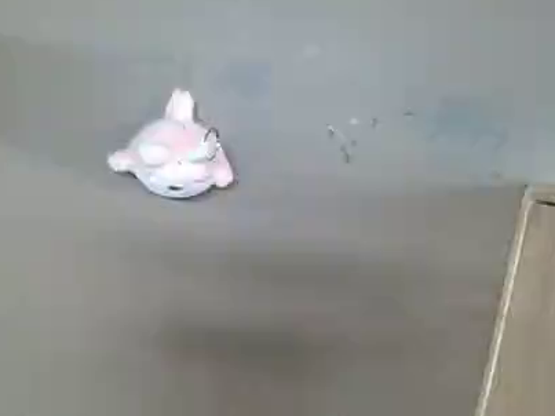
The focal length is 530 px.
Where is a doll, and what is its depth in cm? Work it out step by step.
Location: (174, 159)
Opposite edges: (144, 125), (209, 189)
Size in the image = sqrt((209 - 144)^2 + (189 - 125)^2) = 91 px
Actual size: about 7.8 cm
Distance from the camera = focal length * actual size / size in the image = 530 * 7.8 / 91 = 45.4 cm
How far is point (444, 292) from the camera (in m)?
0.531
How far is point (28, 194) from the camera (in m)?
0.524
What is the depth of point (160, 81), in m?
0.499
